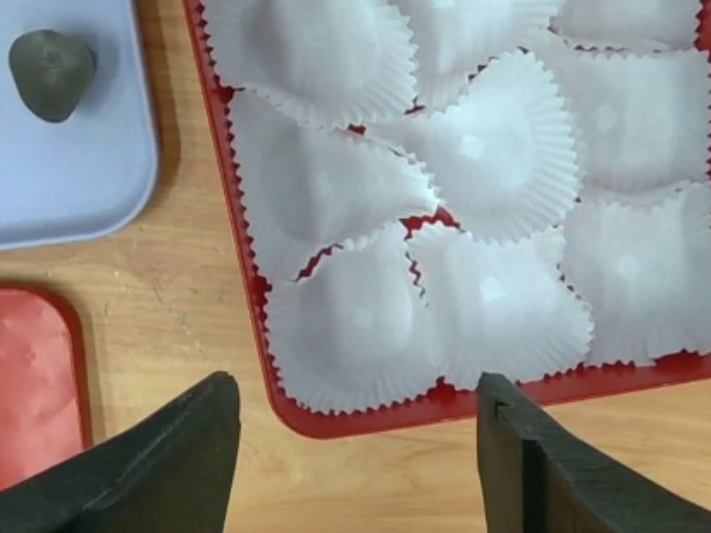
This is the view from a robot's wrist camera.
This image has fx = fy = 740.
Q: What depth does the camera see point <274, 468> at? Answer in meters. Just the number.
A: 0.343
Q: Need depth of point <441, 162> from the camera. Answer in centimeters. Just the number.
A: 30.5
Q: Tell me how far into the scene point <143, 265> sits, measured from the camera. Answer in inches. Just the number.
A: 12.9
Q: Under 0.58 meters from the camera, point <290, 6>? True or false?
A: true
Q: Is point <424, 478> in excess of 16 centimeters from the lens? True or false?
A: true
